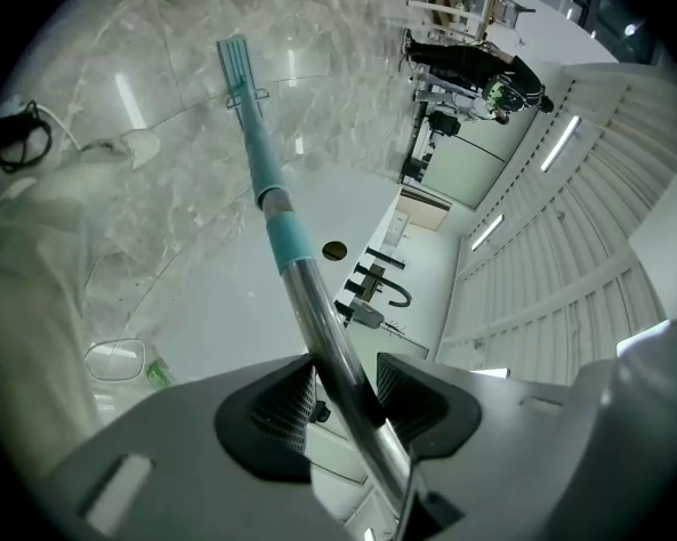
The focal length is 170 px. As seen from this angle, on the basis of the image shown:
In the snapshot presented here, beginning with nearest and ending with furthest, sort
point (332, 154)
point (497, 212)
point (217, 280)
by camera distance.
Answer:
point (217, 280) < point (332, 154) < point (497, 212)

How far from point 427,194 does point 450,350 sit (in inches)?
174.98

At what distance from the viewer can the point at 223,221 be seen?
651 millimetres

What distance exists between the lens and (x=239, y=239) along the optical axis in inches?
29.52

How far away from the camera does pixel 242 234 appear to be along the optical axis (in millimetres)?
763

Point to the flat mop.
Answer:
[282,228]

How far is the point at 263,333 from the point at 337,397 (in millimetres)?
558

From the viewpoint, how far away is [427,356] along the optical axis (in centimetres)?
334.5

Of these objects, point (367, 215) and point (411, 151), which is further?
point (411, 151)

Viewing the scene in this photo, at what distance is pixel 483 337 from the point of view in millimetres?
2250

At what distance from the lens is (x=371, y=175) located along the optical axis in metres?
1.046

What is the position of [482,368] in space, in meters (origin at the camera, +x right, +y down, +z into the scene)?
(2.248, 1.543, 1.972)

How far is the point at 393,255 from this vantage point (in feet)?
14.947

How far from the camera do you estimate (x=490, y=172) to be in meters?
3.403

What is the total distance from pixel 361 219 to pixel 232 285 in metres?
0.655

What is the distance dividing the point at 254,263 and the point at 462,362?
361.0 centimetres

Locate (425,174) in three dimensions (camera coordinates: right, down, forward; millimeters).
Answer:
(2574, -2927, 4430)

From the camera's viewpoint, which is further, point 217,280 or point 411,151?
point 411,151
